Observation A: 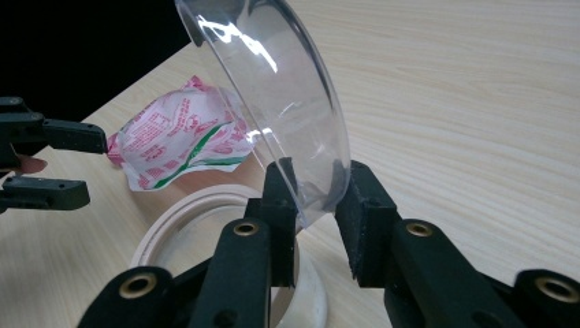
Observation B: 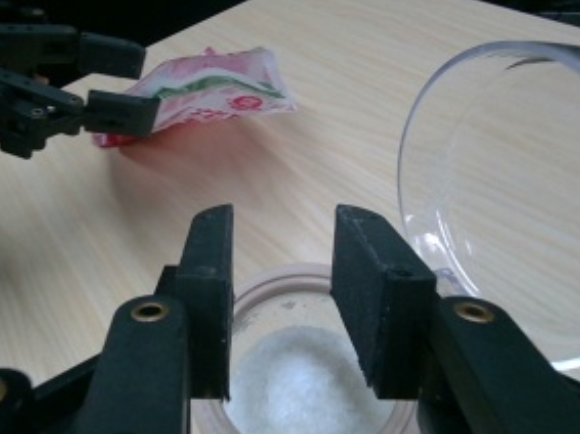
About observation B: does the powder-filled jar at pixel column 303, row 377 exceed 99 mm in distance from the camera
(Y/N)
Y
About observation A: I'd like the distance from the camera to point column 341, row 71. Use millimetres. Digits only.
348
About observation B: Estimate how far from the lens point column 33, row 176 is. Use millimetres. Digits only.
366
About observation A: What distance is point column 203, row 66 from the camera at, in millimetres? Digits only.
460
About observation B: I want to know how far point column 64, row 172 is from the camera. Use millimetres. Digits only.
367
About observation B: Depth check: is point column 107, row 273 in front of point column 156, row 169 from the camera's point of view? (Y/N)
Y
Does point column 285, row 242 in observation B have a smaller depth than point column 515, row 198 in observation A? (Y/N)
N
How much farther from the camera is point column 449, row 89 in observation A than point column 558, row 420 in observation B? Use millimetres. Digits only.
229
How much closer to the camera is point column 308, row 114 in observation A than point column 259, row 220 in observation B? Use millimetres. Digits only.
240
